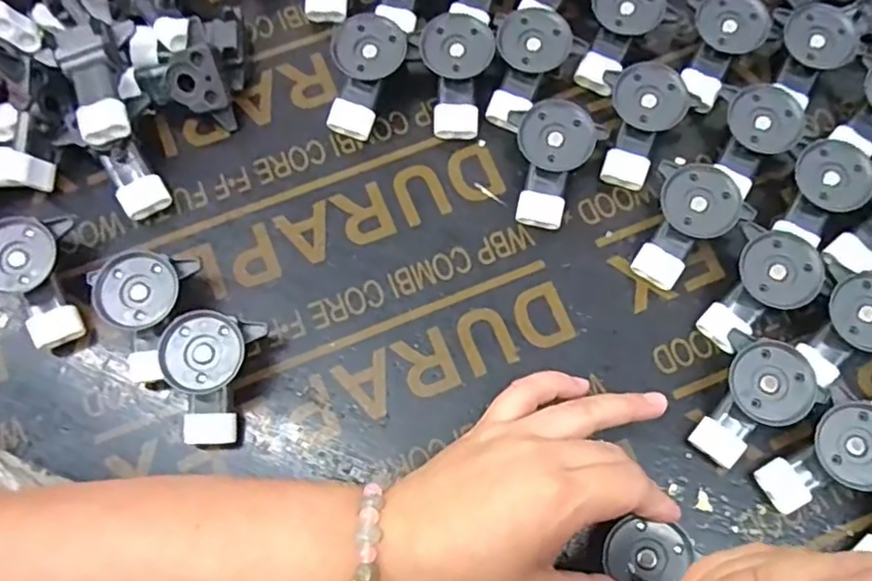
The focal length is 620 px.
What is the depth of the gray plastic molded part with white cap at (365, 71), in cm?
37.5
